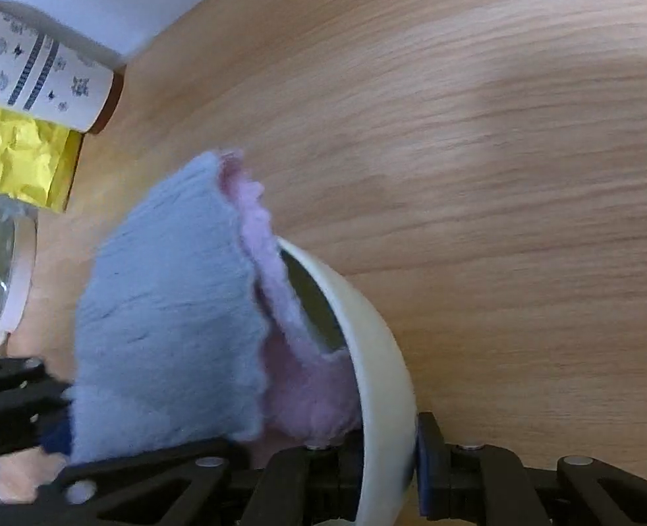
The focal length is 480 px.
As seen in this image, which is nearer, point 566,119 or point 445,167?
point 566,119

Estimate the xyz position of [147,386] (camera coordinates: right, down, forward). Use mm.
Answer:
(-47, 31, 124)

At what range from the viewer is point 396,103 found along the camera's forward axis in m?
0.214

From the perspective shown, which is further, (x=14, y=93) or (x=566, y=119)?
(x=14, y=93)

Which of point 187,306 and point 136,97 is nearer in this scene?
point 187,306

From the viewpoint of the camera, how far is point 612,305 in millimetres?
139

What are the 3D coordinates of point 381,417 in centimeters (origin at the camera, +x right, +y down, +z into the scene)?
(1.2, 3.2, 10.1)

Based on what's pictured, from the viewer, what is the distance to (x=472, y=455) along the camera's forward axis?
91 mm

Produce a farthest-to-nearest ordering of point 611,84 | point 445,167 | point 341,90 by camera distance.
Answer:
point 341,90, point 445,167, point 611,84

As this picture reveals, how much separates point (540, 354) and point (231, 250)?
10.5 cm

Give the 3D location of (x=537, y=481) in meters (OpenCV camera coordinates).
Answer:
(0.039, 0.040, 0.080)

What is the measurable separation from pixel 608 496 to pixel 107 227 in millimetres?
395

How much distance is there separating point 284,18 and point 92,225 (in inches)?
9.57

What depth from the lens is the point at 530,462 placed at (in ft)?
0.478

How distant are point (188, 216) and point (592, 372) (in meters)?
0.130

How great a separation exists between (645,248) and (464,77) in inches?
4.07

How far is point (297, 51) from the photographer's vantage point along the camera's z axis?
26.8cm

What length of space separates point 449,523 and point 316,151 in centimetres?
17.6

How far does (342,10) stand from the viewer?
0.253m

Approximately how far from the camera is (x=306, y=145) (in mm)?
245

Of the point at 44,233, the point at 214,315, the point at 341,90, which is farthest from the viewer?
the point at 44,233

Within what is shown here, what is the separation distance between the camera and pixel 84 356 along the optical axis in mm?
127

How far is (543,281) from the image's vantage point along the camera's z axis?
0.156 meters
